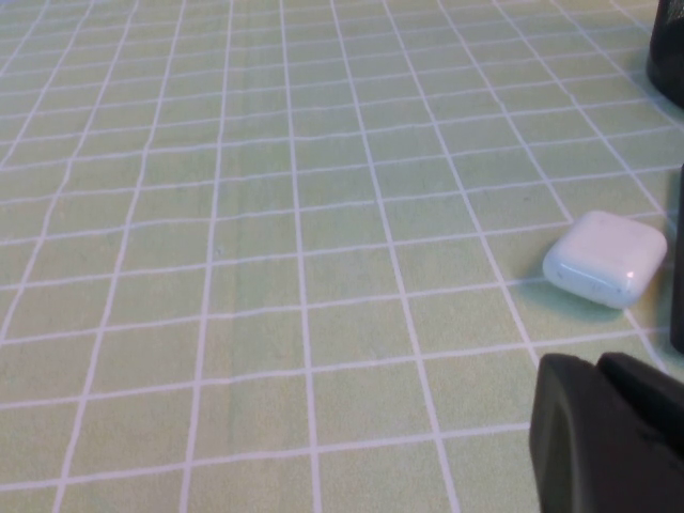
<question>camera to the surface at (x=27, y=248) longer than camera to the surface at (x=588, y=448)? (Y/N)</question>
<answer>Y.</answer>
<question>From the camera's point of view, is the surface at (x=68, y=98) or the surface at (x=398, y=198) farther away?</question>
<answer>surface at (x=68, y=98)</answer>
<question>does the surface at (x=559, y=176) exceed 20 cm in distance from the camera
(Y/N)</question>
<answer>Y.</answer>
